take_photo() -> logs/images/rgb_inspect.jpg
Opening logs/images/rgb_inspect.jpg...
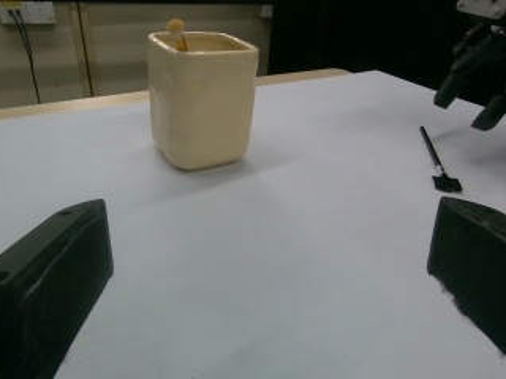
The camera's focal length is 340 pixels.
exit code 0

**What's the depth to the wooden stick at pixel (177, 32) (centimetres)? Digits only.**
24.5

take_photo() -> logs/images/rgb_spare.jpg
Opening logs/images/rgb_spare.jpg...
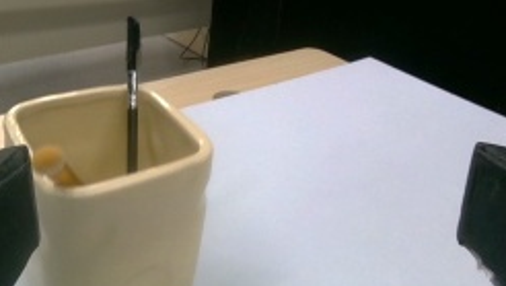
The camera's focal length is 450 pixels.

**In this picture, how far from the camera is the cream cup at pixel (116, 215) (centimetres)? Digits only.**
17.8

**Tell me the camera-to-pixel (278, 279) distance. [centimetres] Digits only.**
29.2

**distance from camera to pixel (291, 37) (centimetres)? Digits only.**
153.0

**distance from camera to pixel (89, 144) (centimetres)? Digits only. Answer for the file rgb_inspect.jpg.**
34.7

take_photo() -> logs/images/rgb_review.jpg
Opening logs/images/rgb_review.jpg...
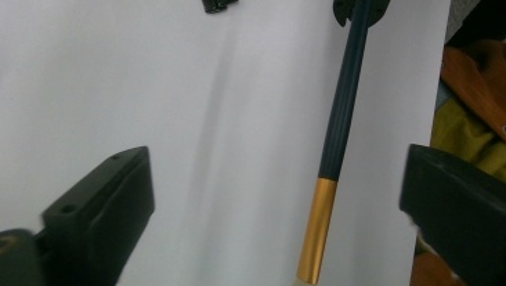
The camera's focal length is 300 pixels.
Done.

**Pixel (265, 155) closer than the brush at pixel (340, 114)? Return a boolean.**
False

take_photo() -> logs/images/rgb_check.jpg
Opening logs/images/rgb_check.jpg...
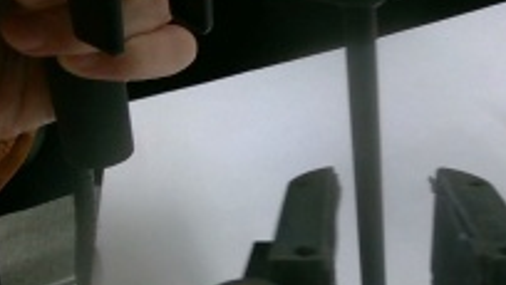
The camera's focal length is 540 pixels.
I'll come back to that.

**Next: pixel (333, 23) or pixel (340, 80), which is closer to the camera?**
pixel (340, 80)

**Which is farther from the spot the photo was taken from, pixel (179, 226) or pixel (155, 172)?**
pixel (155, 172)

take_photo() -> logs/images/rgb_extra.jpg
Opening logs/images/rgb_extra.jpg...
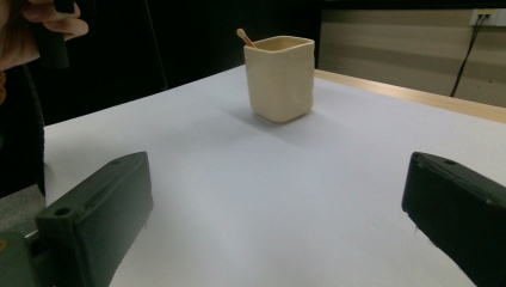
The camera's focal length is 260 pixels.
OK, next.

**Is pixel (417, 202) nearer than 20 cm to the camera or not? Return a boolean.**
True

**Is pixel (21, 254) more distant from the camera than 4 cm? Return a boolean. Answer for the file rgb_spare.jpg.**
True

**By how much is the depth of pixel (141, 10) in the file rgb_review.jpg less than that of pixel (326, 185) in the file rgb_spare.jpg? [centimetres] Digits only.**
18.1

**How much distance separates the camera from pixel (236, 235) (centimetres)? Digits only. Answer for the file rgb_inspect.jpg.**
25.7

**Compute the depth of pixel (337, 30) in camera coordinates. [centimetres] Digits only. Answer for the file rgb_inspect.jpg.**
143.1

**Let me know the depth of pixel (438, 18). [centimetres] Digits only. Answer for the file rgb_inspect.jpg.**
107.9

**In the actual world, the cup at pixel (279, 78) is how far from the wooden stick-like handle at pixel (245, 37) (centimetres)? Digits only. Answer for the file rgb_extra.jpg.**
8.5

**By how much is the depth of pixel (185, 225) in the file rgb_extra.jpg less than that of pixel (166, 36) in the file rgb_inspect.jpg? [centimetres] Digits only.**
6.5

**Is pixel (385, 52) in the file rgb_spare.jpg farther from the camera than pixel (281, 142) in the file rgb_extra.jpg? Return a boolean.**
True

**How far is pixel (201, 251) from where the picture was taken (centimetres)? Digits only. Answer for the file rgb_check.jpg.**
31.0

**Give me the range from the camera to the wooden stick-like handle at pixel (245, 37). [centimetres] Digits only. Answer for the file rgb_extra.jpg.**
37.7

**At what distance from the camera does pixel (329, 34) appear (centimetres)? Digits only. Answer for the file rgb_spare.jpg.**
138.3

